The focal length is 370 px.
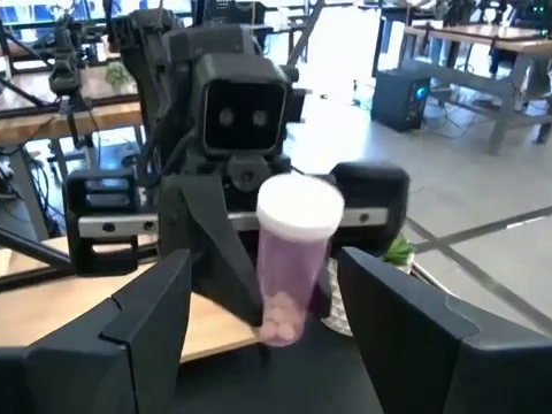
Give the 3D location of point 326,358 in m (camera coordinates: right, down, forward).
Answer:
(0.067, 0.209, 0.524)

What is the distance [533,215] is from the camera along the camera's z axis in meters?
2.414

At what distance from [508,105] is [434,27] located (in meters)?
0.902

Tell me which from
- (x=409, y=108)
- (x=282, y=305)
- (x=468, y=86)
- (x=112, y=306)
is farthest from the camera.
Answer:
(x=409, y=108)

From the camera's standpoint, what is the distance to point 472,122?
151.97 inches

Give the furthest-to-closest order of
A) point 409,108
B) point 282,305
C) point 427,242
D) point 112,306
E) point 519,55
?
1. point 409,108
2. point 519,55
3. point 427,242
4. point 282,305
5. point 112,306

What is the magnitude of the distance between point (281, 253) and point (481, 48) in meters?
3.908

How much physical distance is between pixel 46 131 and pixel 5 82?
325 mm

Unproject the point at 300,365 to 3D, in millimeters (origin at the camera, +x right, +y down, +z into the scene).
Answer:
(32, 215, 513)

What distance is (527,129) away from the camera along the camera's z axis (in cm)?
368.0

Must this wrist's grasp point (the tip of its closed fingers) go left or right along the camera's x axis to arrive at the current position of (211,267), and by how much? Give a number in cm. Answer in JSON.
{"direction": "left", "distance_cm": 2.7}

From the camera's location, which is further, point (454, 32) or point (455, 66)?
point (455, 66)

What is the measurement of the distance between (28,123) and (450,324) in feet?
5.422

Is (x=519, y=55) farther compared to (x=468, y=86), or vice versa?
(x=468, y=86)

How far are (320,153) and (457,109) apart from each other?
1.732 m

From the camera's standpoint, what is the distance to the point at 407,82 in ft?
11.102

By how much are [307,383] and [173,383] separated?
17.81 inches

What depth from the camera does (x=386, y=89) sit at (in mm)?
3612

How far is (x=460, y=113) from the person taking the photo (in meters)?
4.051

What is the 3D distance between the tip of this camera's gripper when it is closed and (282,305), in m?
0.022

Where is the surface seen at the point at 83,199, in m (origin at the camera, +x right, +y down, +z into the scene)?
(-0.098, -0.004, 0.181)

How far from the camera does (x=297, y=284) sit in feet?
0.394

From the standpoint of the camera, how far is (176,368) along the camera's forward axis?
88 mm

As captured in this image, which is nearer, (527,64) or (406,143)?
(527,64)

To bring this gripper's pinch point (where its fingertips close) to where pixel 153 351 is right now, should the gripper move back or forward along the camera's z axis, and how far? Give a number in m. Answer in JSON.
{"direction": "back", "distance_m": 0.040}

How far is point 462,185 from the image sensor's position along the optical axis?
274.4 centimetres

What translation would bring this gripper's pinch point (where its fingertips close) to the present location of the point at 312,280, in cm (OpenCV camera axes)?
(1.2, 0.5, 1.3)
